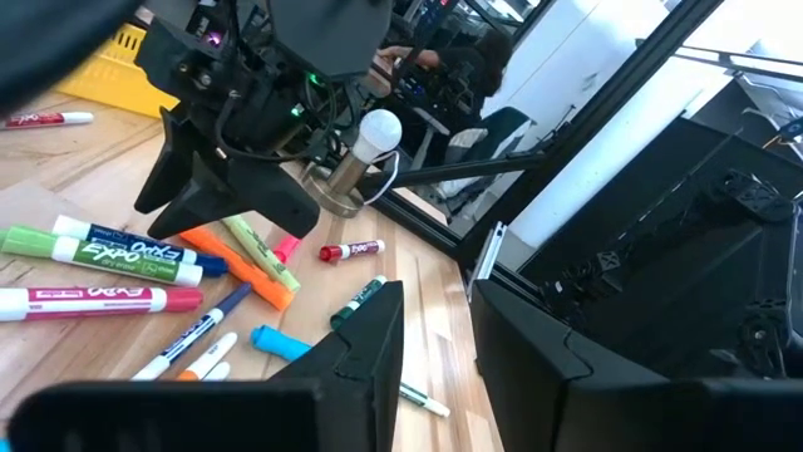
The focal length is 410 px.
**Using column numbers that increase to the right, is the column of the pink marker located at <40, 303> the bigger number compared with the orange marker located at <271, 290>?**
no

**After giving the photo a quarter turn to the left, is the gripper below or above the orange marker located at <271, 290>?**
above

**If the two vertical halves of the frame changed places, would the blue-and-white marker located at <157, 365> be found to the left of the centre line?**
no

**In OpenGL-style texture coordinates with v = 0 at the bottom of the image, which has the smaller v, the orange marker located at <271, 290> or the blue-and-white marker located at <157, 365>?**
the blue-and-white marker

**In a camera frame with z pointing forward, is the z-offset from the orange marker located at <271, 290> to the pink marker located at <40, 303> negative or positive?**
negative

